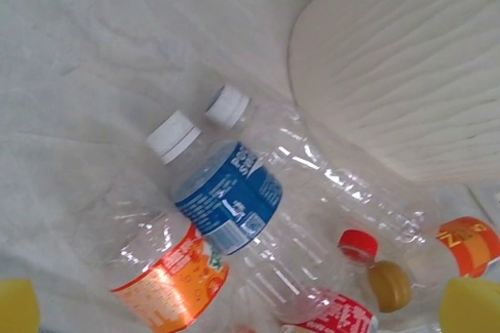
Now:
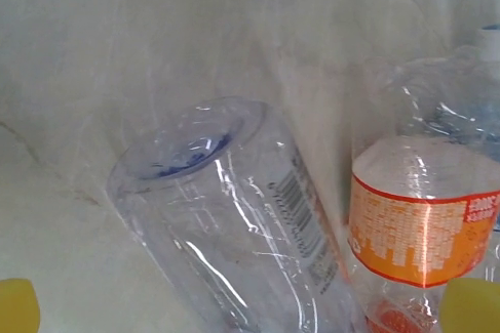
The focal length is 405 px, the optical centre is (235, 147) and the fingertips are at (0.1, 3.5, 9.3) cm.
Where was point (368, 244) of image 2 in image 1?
[151, 321]
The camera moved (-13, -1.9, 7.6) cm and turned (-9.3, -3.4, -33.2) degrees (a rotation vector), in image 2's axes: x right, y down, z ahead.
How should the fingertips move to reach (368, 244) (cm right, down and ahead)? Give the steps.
Same point in image 1: (151, 321)
Lens distortion: small
Corrected for the turn = (151, 321) rotated by (9.3, 3.4, 33.2) degrees = (119, 187)
Parallax in x = 119 - 368 = -249 px
Pixels from centre = 119 - 235 = -116 px
Depth = (focal length * move right - pixels from centre * move ahead) / parallax = (405 * (-13) - (-116) * 7.6) / (-249) = (-5265 - (-881.6)) / (-249) = -4383.4 / (-249) = 17.6 cm
Right of the camera = (x - centre x) * depth / focal length = (368 - 235) * 17.6 / 405 = 5.8 cm
Down from the camera = (y - centre y) * depth / focal length = (244 - 147) * 17.6 / 405 = 4.2 cm
Offset = (right, down, depth) - fingertips = (5.8, 4.2, 17.6) - (0.1, 3.5, 9.3) = (5.7, 0.7, 8.3) cm
Between the fingers? no
